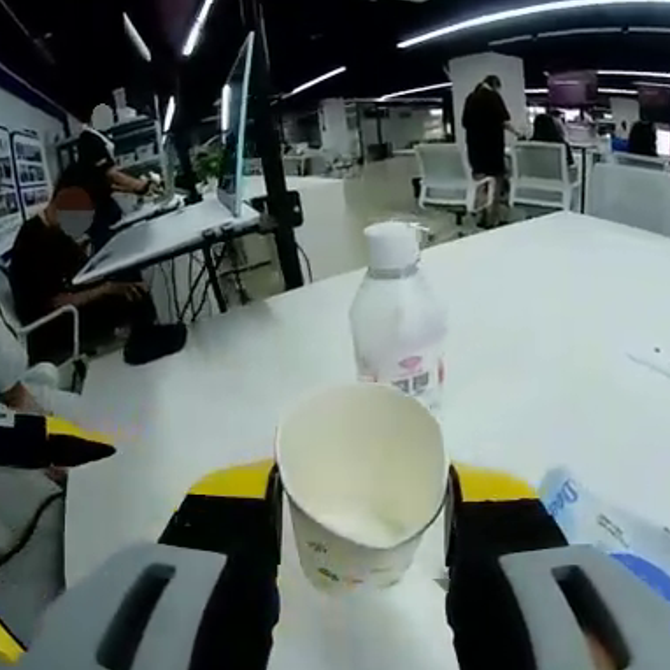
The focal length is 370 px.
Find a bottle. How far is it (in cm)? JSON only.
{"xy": [399, 320], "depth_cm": 20.6}
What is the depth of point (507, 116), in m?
2.826
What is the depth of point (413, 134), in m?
5.164
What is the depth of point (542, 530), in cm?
6.2
